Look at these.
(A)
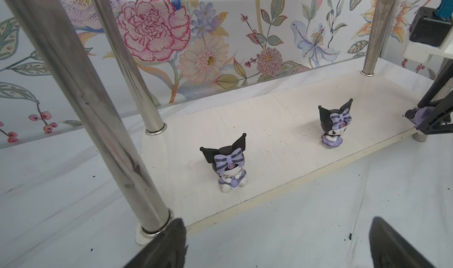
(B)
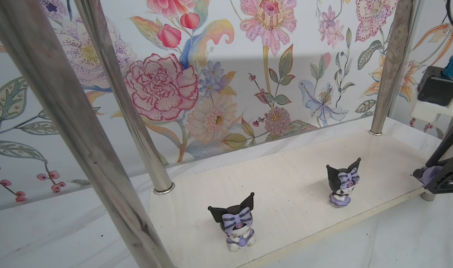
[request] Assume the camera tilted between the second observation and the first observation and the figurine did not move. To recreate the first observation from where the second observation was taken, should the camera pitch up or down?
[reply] Down.
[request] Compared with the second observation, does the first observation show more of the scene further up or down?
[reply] Down.
